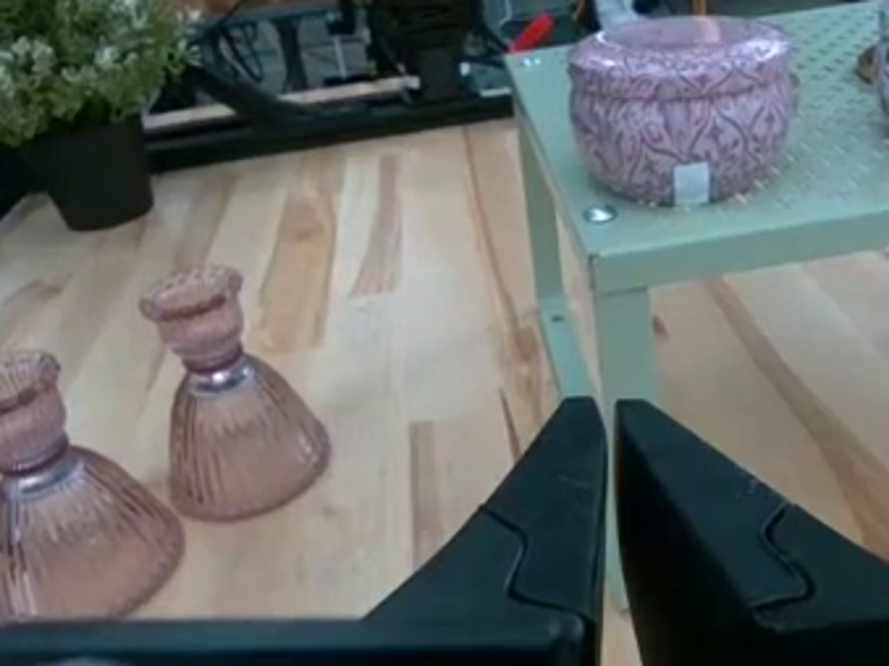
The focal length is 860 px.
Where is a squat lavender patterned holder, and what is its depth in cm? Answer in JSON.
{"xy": [683, 98], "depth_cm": 21.6}
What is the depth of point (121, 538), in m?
0.314
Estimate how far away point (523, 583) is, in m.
0.063
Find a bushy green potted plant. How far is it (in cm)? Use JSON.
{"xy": [35, 53], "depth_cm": 51.5}
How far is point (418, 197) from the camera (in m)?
0.607
